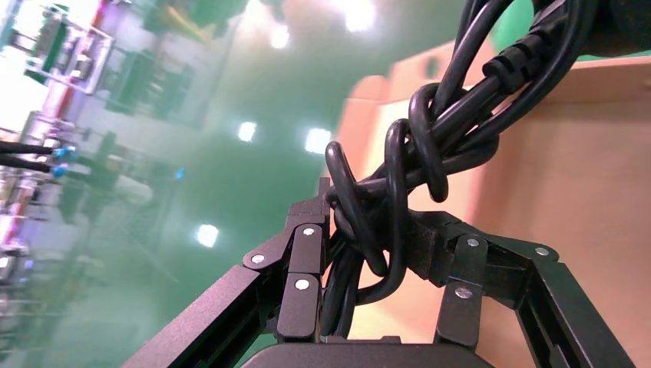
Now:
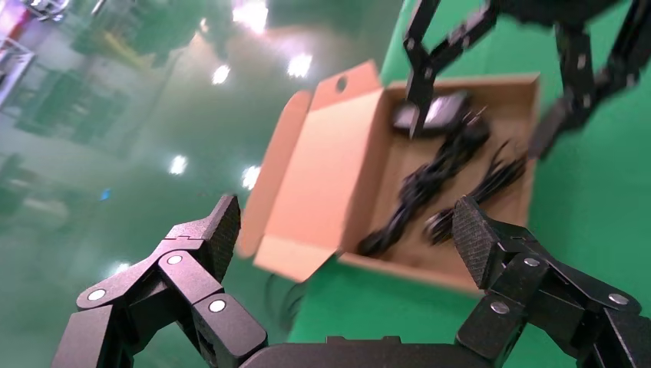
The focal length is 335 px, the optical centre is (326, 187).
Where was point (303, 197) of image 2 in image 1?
hidden
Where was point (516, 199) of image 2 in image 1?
out of view
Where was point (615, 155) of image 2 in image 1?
out of view
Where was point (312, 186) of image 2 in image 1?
hidden
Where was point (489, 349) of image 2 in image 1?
on the gripper
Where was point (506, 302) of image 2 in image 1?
on the gripper
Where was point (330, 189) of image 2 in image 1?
hidden
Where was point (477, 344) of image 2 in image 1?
on the gripper
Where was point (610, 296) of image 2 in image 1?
on the gripper
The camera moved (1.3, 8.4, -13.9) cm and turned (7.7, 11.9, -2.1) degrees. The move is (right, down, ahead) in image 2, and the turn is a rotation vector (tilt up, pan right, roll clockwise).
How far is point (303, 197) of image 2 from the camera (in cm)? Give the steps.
Same point in image 1: hidden, so can't triangulate
Depth ≈ 48.5 cm
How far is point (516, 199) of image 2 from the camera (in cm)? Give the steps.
Same point in image 1: out of view, so can't triangulate
Depth ≈ 36.2 cm
